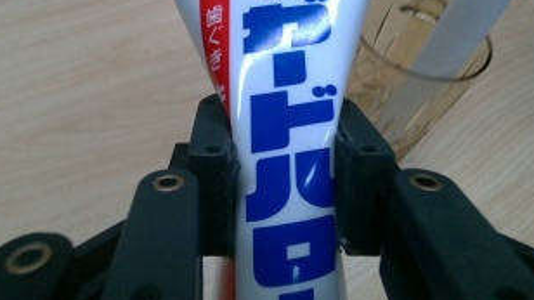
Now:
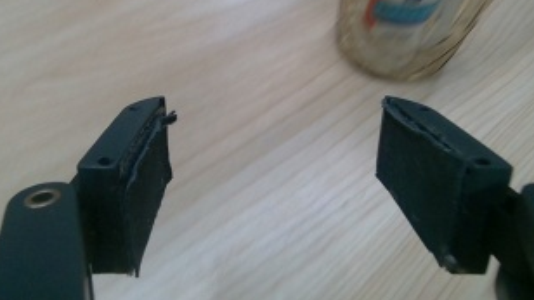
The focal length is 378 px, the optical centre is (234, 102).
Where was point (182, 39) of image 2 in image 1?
[184, 113]
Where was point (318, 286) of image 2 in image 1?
out of view
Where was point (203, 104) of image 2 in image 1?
hidden
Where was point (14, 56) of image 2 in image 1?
[35, 104]
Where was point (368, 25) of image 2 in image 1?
hidden
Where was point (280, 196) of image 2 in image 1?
hidden
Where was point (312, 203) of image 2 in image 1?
hidden
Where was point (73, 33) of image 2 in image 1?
[89, 91]
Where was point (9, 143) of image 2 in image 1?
[19, 187]
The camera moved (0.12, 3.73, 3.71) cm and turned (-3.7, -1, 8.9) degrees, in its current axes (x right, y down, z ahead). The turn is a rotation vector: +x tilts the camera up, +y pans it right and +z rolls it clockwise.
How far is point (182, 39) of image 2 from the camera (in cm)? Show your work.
Match in image 1: (184, 113)
Lens distortion: small
Corrected for the turn = (184, 113) rotated by (3.7, 1, -8.9) degrees = (191, 96)
Parallax in y = 96 - 39 = 57 px
Pixels from centre = 96 - 102 = -6 px
Depth = (focal length * move down - pixels from centre * move ahead) / parallax = (378 * 3.73 - (-6) * 3.71) / 57 = (1409.94 - (-22.26)) / 57 = 1432.2 / 57 = 25.1 cm
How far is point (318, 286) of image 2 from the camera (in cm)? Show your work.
Match in image 1: out of view, so can't triangulate
Depth by eye ≈ 16.5 cm
